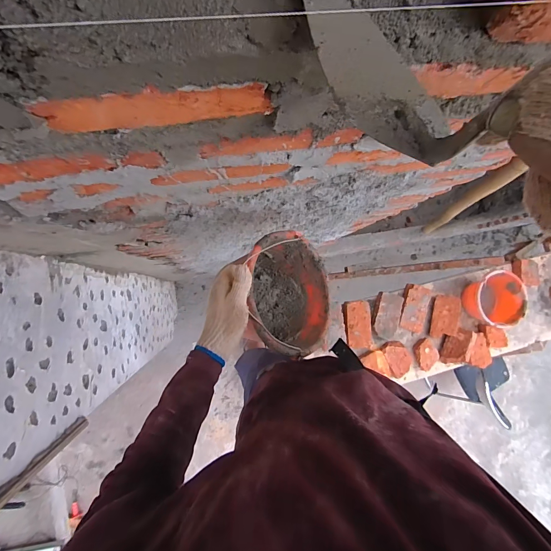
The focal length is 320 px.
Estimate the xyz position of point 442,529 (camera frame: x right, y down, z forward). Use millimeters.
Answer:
(100, 152, 200)

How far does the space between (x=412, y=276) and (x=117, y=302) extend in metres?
2.031

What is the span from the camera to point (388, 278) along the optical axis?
8.223ft

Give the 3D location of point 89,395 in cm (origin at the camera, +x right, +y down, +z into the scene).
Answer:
(-49.3, 31.8, 88.1)

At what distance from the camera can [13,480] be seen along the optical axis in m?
0.549

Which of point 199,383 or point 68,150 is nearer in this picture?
point 68,150

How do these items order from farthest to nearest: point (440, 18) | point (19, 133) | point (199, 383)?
point (199, 383) > point (19, 133) > point (440, 18)

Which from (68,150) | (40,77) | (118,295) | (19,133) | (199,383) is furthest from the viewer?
(118,295)

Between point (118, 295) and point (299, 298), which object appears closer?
point (299, 298)

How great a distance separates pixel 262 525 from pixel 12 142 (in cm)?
33.5

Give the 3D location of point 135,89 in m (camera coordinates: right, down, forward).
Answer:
(-0.101, -0.134, 0.229)

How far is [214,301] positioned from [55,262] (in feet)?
1.888

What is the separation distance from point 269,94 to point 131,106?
10.9cm

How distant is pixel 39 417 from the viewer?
0.655 m

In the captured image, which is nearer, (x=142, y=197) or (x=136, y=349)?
(x=142, y=197)

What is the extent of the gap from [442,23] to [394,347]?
131.6cm

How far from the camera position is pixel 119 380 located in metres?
1.114

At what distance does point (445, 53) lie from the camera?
0.819 feet

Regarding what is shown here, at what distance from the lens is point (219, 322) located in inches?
18.00

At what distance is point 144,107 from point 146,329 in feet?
4.718

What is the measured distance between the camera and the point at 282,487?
0.221 metres

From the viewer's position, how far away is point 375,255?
2688mm

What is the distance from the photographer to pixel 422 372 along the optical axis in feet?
4.638
